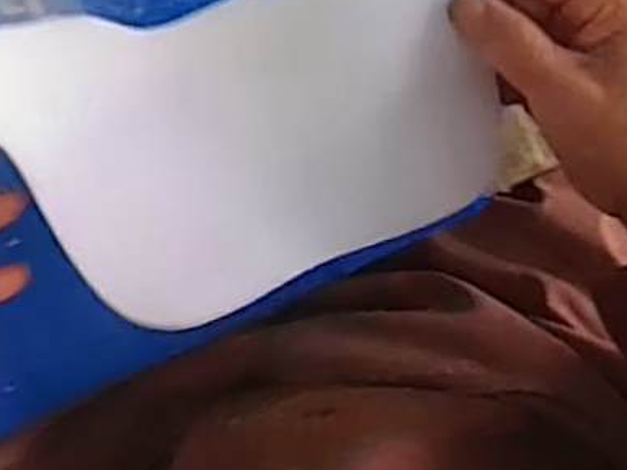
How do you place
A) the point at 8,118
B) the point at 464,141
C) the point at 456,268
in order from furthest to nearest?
the point at 456,268 → the point at 464,141 → the point at 8,118

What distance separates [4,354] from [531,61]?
0.295 meters

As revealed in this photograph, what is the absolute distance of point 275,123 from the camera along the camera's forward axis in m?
0.398

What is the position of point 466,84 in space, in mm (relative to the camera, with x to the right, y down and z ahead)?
(64, -64, 414)

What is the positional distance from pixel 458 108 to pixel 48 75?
166 millimetres

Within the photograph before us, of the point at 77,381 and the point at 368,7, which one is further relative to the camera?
the point at 77,381

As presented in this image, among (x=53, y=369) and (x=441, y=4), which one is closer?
(x=441, y=4)

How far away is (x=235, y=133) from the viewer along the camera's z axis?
39.6 centimetres

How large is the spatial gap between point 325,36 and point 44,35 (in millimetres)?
108

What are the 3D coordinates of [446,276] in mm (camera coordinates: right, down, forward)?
(76, 24, 567)

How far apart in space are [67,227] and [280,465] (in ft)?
0.547

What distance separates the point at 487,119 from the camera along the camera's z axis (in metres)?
0.424

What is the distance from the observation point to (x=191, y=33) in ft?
1.258

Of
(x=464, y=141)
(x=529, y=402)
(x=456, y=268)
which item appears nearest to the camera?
(x=464, y=141)

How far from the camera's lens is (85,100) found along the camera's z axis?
1.238 feet

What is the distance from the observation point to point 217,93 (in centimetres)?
39.1

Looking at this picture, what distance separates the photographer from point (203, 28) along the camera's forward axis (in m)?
0.384

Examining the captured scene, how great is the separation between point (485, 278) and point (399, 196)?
179mm

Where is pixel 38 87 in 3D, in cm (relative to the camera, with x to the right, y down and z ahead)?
(-10.3, -5.5, 37.1)

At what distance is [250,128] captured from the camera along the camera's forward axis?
39.7 cm

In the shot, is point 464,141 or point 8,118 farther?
point 464,141

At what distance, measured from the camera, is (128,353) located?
20.18 inches

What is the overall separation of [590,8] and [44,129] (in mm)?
218
